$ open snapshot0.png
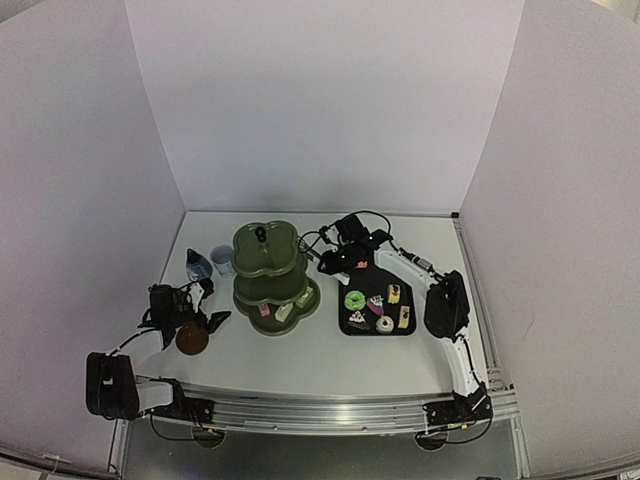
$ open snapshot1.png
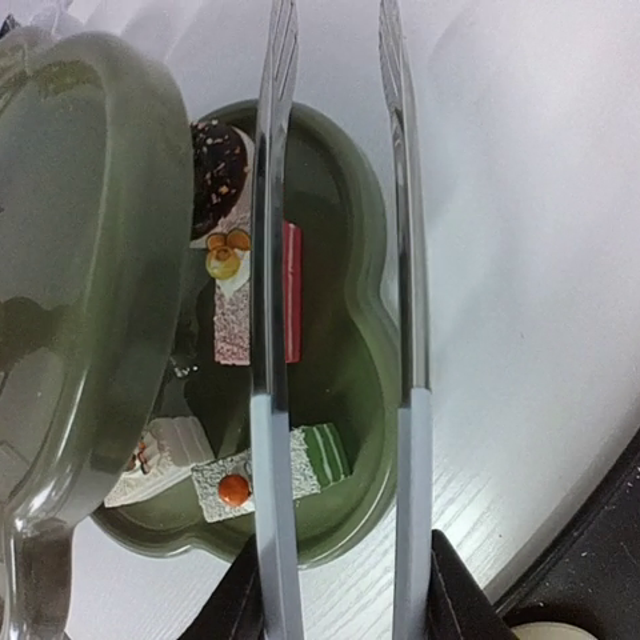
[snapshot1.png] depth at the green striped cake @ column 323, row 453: 0.185 metres
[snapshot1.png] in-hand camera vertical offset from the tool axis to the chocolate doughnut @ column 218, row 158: 0.067 metres up
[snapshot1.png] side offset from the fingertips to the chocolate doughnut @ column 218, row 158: 0.061 metres to the left
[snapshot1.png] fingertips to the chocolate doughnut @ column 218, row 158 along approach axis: 0.156 metres
